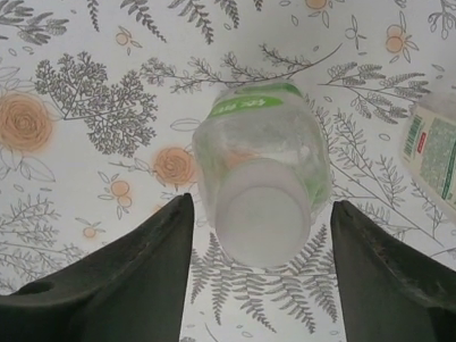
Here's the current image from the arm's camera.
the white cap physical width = 3.1 centimetres
